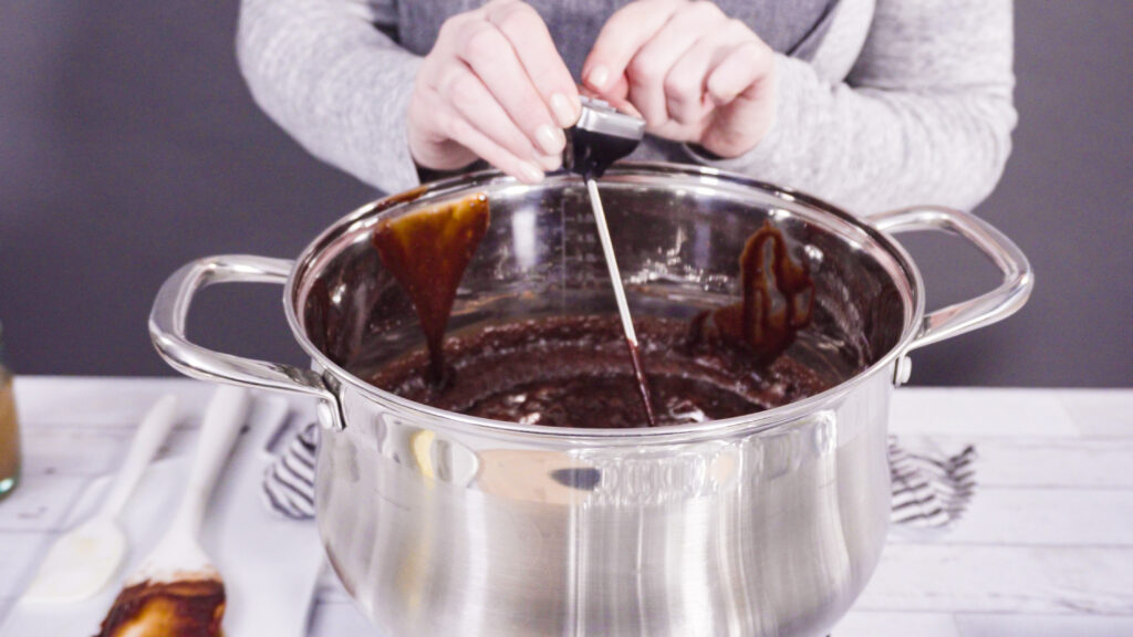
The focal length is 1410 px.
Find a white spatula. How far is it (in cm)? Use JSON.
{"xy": [179, 551], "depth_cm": 70.5}
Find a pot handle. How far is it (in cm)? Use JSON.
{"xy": [218, 361], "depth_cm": 56.0}
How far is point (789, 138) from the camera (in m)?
0.833
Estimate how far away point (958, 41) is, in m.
0.950
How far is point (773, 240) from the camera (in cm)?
70.6
